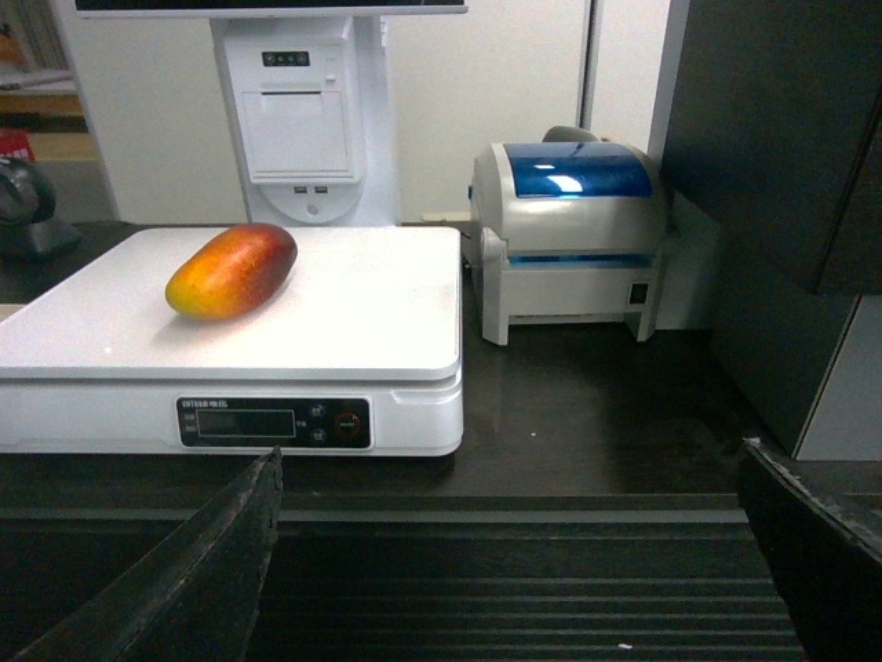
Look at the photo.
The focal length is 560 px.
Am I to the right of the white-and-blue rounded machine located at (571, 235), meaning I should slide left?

No

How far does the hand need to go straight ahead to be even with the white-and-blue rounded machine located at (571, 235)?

About 41 centimeters

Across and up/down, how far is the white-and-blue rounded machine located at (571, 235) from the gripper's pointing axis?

9 centimeters to the right and 10 centimeters down

